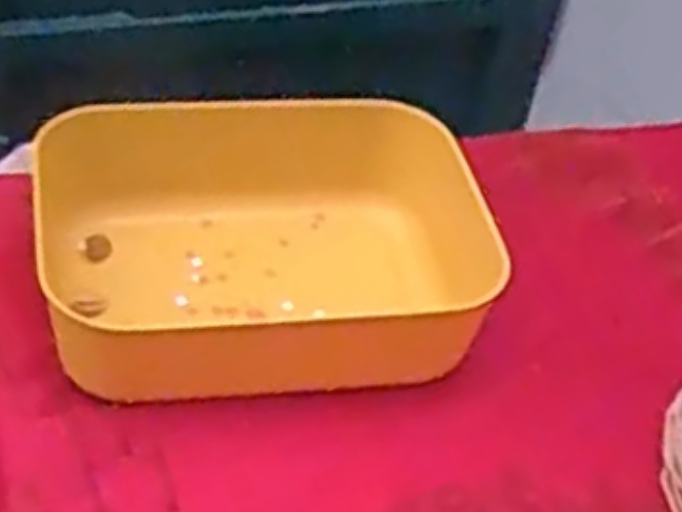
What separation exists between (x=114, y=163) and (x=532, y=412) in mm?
221

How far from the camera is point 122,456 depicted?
47.7cm

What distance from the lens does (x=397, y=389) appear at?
52.3 cm

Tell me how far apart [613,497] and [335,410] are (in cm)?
11.6

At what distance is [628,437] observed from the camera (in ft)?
1.713

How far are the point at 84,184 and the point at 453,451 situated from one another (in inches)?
8.38

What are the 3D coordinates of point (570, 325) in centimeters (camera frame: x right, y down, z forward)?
(10.4, 3.2, 56.3)

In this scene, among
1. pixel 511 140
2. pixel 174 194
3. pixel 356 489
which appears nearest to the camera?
pixel 356 489

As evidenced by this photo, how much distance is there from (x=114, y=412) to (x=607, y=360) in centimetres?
21.9

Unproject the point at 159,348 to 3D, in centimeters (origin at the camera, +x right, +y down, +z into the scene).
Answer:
(-7.1, 3.6, 47.0)

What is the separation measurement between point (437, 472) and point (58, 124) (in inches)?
9.01

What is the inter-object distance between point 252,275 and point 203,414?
0.094 metres

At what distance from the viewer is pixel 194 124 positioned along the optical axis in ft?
1.866

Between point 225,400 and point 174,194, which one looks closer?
point 225,400

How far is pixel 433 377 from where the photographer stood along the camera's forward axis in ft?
1.732

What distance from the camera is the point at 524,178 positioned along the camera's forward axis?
644mm

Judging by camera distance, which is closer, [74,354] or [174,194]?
[74,354]

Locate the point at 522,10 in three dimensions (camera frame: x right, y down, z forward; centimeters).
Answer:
(9.1, -12.4, 62.3)

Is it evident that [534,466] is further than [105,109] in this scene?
No

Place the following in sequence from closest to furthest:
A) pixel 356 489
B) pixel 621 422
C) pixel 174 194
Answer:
pixel 356 489 → pixel 621 422 → pixel 174 194

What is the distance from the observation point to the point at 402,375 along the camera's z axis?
521mm

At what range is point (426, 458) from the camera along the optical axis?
0.494m

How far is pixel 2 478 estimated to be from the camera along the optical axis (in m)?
0.471
